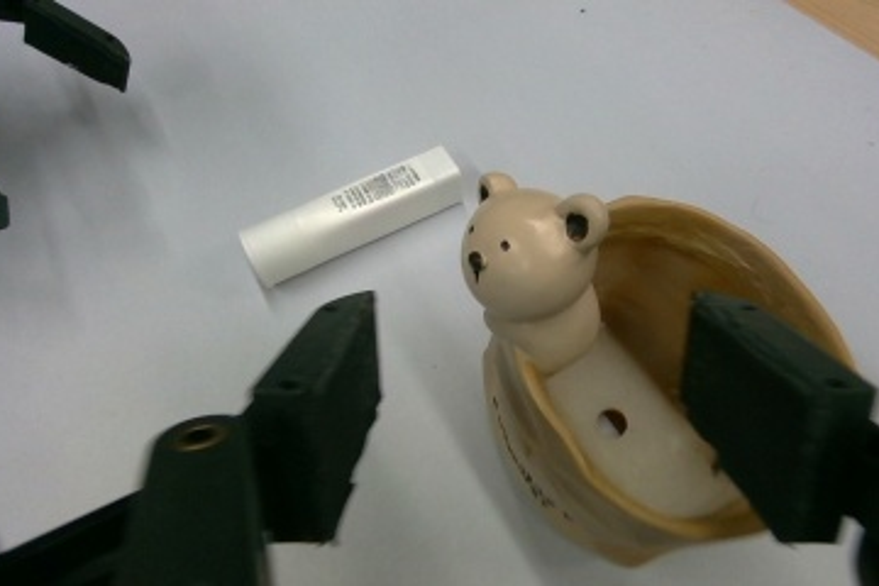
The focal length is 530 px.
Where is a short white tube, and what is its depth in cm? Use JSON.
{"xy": [396, 196], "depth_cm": 20.8}
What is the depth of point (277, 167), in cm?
24.7
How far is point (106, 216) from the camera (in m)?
0.237
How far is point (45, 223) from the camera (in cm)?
23.6
